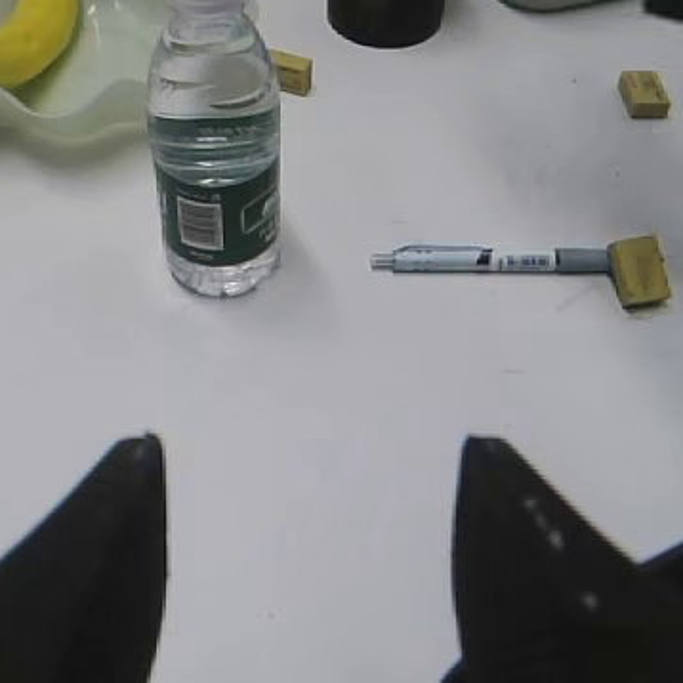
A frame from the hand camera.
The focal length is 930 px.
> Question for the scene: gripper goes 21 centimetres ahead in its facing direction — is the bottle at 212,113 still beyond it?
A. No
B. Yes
B
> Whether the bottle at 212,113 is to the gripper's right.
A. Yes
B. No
B
